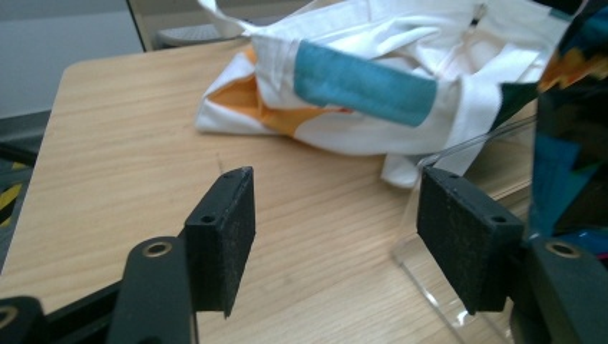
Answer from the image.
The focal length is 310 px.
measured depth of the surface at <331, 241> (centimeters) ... 21.9
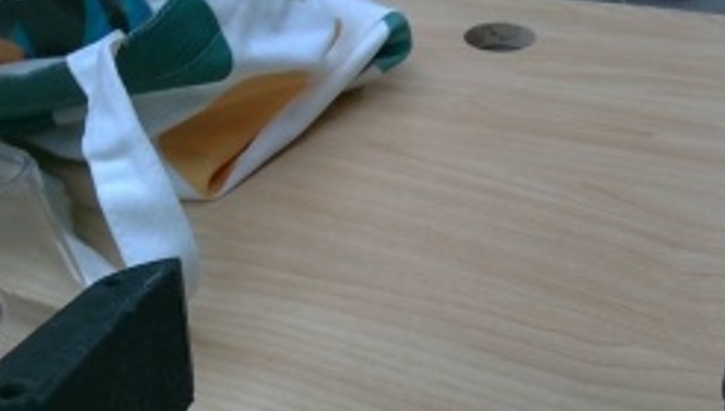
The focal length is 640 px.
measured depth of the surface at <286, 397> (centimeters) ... 22.4
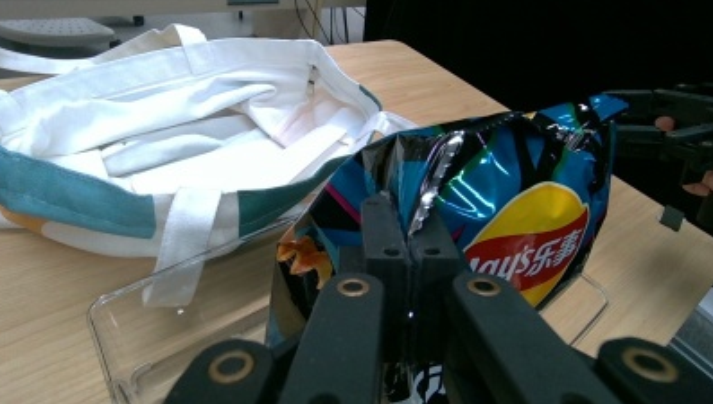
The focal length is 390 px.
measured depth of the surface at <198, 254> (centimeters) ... 21.4
